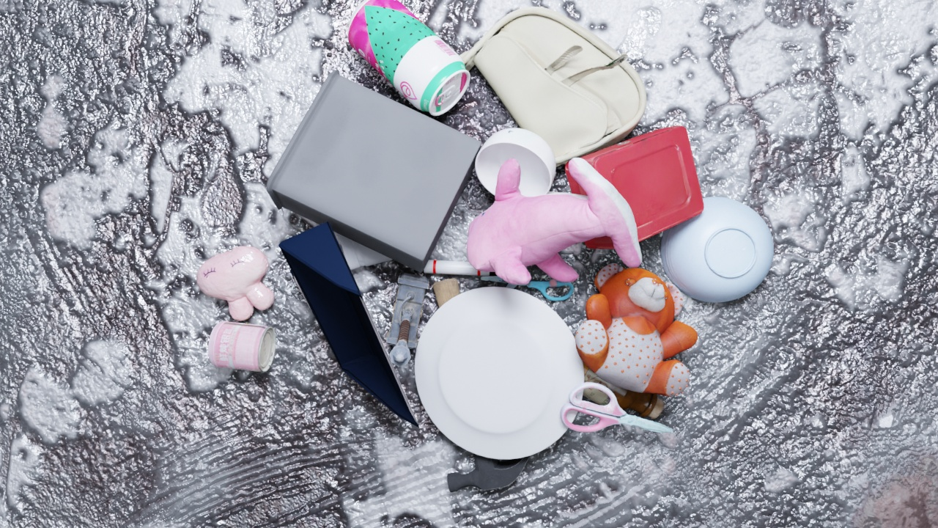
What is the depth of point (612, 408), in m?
0.90
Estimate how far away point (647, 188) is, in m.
0.84
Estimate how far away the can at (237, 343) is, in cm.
97.1
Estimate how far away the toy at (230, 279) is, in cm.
97.6
